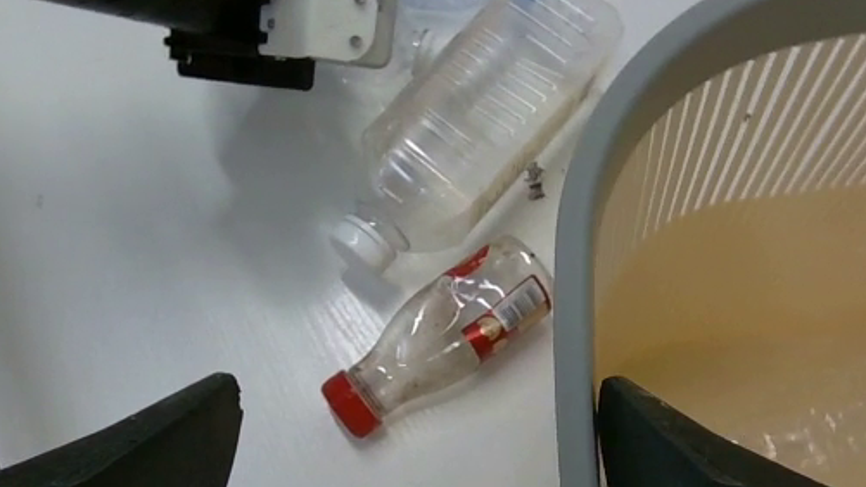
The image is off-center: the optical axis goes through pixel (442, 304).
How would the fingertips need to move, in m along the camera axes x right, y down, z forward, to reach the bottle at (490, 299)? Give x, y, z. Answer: (0.034, -0.022, 0.246)
